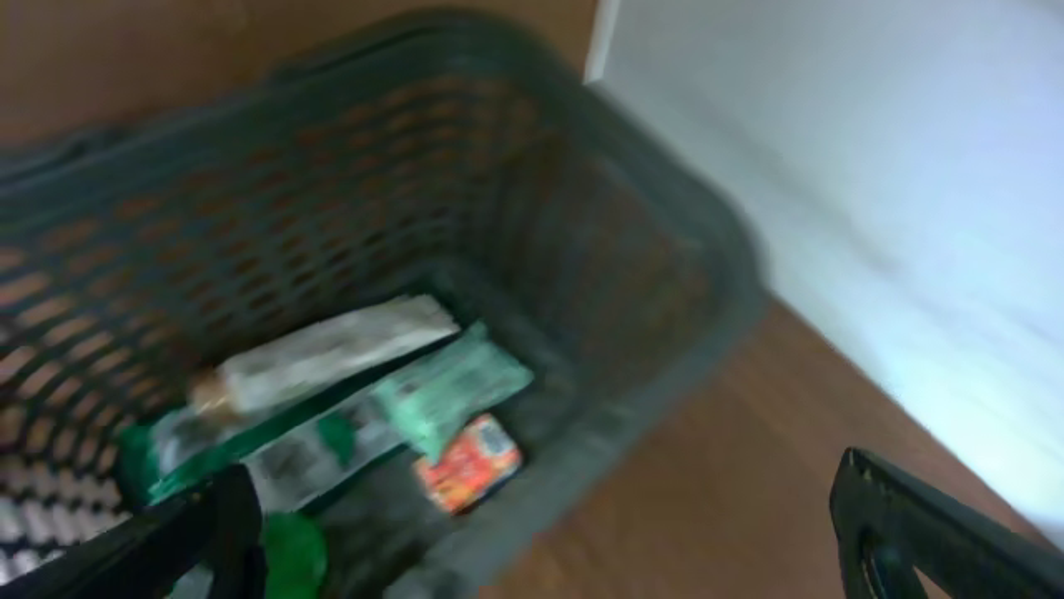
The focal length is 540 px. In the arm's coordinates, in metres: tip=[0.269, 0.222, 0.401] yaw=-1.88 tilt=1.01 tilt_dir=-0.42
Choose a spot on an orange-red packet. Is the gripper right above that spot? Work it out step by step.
Orange-red packet: at (477, 465)
Going straight down, the gripper lands at: (466, 567)
Offset right in the picture ≈ 0.018 m
Offset up in the picture ≈ 0.095 m
Picture right, in the arm's axes = (cos(yaw), sin(yaw)) = (cos(-1.88), sin(-1.88)) = (-0.304, -0.953)
Picture up, in the arm's axes = (-sin(yaw), cos(yaw)) = (0.953, -0.304)
Move = offset right * picture right + offset up * picture up = 0.018 * (-0.304, -0.953) + 0.095 * (0.953, -0.304) = (0.085, -0.046) m
New position = tip + move = (0.269, 0.222) + (0.085, -0.046) = (0.354, 0.176) m
Length of the move = sqrt(0.085^2 + (-0.046)^2) = 0.097 m
Lined up (within 0.02 m)? 0.097 >= 0.02, so no
